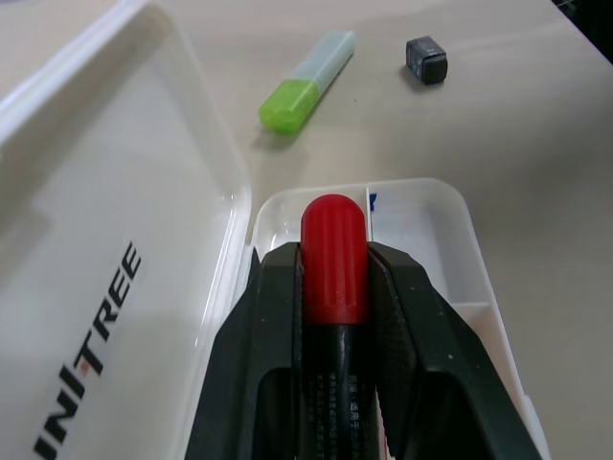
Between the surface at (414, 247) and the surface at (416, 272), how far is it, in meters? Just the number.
0.075
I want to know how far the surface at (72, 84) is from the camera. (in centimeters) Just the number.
7.2
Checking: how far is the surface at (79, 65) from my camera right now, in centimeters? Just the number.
7.3
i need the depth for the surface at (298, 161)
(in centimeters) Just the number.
19.8
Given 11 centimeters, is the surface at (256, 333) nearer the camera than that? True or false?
true
